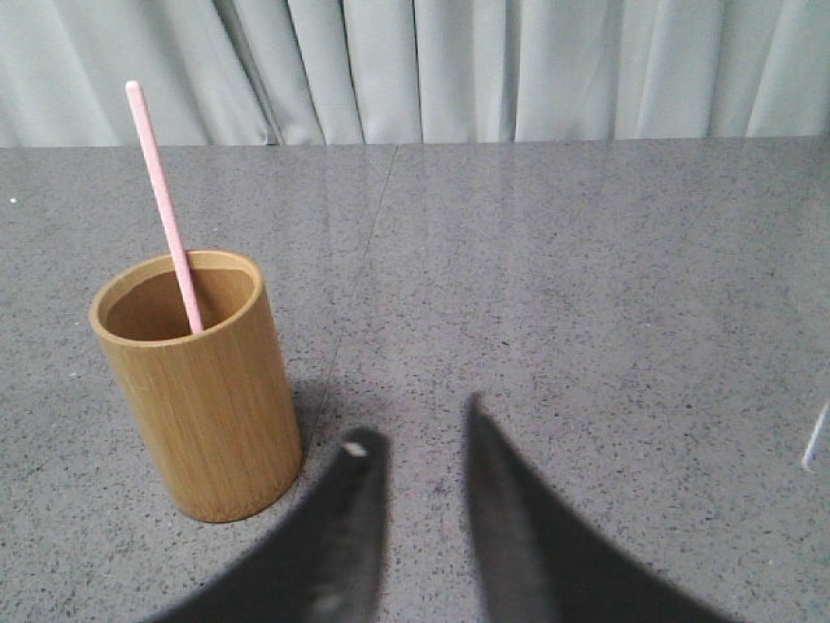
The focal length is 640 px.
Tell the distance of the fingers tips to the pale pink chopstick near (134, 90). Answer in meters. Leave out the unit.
0.282
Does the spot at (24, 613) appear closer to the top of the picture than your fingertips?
no
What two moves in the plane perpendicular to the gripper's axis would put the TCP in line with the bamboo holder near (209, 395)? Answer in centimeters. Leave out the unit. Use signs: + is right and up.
(-10.0, -8.0)
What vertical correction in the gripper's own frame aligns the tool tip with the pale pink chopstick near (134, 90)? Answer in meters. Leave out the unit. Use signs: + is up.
0.055
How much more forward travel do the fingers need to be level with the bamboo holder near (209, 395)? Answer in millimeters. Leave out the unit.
171
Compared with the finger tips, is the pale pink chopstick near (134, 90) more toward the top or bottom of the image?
top
